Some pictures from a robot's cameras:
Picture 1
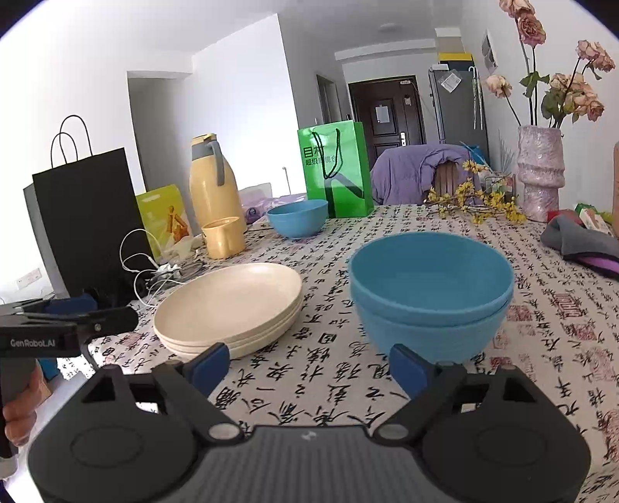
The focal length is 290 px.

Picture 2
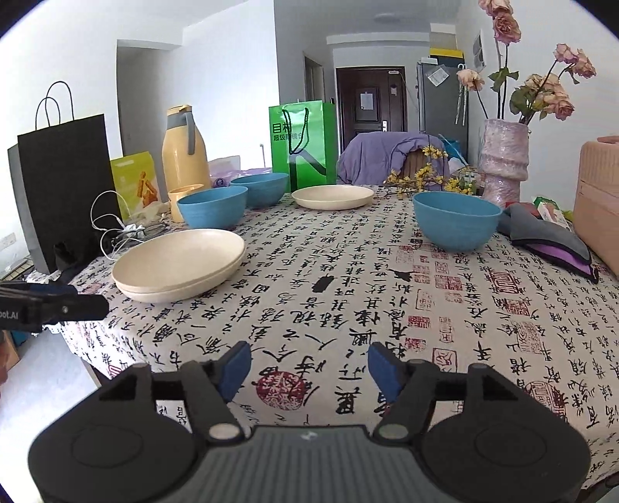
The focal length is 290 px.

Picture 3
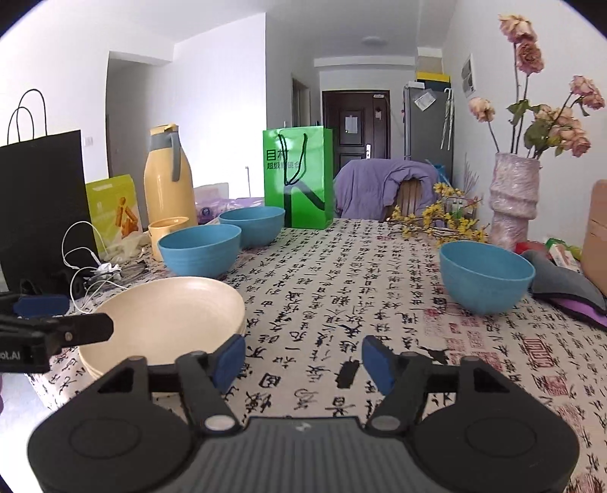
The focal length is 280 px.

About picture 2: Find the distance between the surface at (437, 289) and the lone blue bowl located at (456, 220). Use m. 0.11 meters
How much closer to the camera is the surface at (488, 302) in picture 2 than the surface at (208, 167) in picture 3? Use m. 2.67 meters
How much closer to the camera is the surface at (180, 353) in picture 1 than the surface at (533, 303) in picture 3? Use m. 0.06 meters
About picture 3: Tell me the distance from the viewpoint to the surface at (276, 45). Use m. 2.44 meters
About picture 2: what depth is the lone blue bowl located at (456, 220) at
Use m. 0.34 meters
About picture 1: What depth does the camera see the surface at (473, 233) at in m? 0.51 meters
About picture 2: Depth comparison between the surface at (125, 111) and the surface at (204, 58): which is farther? The surface at (125, 111)
